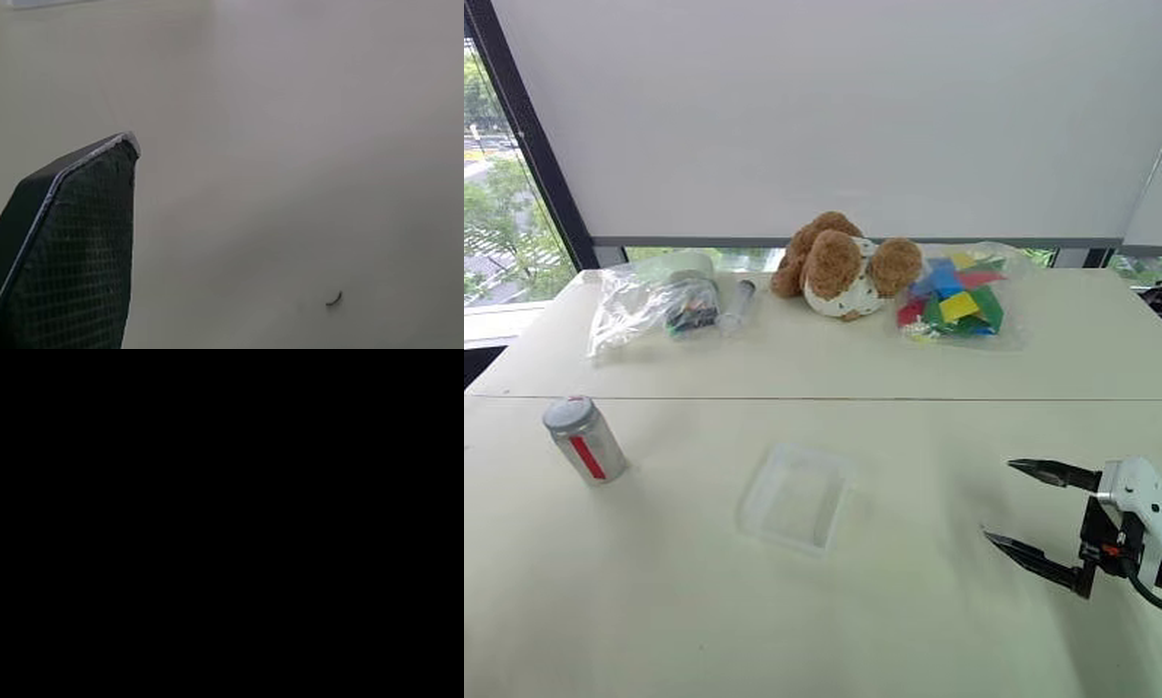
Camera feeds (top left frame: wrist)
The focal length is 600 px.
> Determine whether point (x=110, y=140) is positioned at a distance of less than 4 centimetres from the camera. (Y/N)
N
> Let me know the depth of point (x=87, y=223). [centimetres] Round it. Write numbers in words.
Eight centimetres
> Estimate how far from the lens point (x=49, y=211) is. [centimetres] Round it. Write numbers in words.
Seven centimetres
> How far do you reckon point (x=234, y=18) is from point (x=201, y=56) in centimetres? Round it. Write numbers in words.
Three centimetres
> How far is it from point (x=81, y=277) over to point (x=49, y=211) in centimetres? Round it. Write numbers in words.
One centimetre
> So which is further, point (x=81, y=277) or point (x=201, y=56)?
Point (x=201, y=56)
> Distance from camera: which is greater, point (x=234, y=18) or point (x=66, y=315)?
Point (x=234, y=18)
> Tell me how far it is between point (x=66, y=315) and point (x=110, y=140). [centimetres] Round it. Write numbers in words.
Three centimetres
